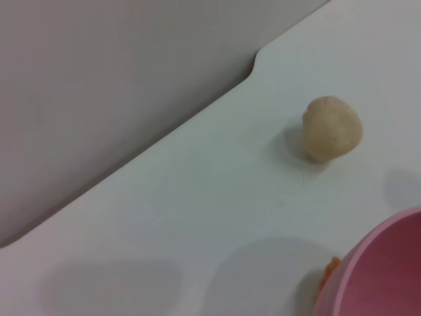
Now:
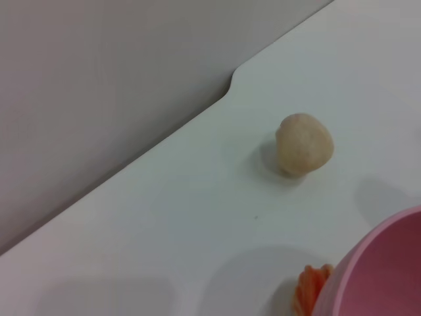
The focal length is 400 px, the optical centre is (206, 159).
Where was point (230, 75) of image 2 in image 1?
[253, 56]
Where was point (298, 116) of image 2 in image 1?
[326, 98]
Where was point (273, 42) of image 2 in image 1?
[298, 22]
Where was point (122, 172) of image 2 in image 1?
[142, 155]
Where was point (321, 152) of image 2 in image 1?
[351, 137]
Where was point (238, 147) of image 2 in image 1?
[261, 131]
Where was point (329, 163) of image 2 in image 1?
[358, 149]
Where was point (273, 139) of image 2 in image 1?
[300, 122]
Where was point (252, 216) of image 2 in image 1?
[276, 202]
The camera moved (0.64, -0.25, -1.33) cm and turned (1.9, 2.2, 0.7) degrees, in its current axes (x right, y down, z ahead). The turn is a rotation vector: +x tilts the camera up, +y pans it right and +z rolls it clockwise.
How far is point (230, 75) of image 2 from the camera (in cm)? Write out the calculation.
Same point in image 1: (253, 56)
Lens distortion: small
With the camera's turn undone = (253, 56) rotated by (-1.9, -2.2, -0.7) degrees = (236, 70)
Disparity in x = 236 - 230 = 6 px, too small to triangulate
Estimated depth ≈ 51.8 cm
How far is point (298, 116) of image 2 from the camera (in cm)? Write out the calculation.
Same point in image 1: (326, 98)
Lens distortion: small
With the camera's turn undone = (326, 98) rotated by (-1.9, -2.2, -0.7) degrees = (308, 111)
Disparity in x = 308 - 298 = 10 px
Pixels from centre = 308 - 206 = 102 px
Depth = (focal length · move right - pixels from centre · move ahead) / disparity = (400 · 0.64 - 102 · (-1.33)) / 10 = (256 - (-135.66)) / 10 = 391.66 / 10 = 39.2 cm
